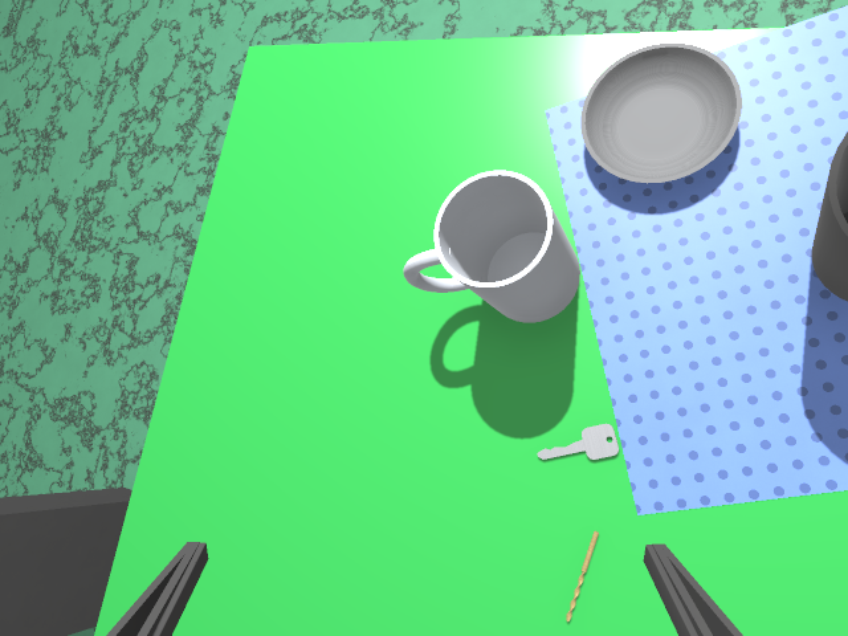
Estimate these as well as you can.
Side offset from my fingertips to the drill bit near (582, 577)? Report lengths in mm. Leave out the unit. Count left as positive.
-99
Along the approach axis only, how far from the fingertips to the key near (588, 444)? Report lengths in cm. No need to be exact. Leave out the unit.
25
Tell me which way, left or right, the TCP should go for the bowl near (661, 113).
right
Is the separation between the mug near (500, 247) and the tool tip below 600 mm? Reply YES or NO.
YES
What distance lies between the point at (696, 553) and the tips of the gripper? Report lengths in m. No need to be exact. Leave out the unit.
0.31
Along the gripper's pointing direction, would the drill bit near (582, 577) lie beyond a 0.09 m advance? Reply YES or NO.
YES
